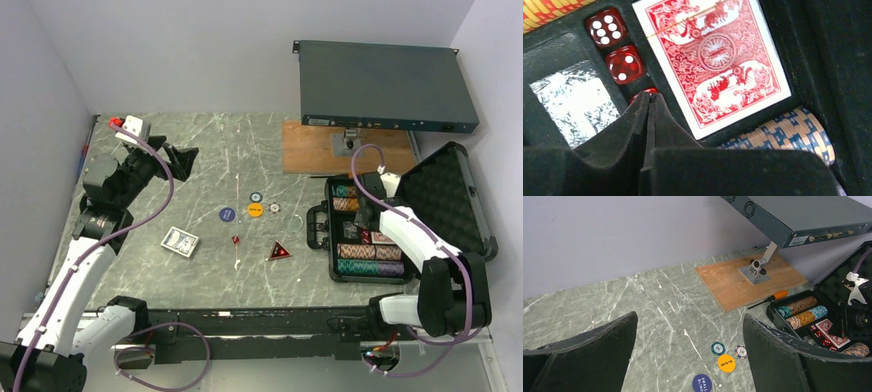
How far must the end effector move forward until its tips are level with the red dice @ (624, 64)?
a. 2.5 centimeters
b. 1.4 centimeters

a.

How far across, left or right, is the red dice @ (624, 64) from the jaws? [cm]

Left by 1.5 centimeters.

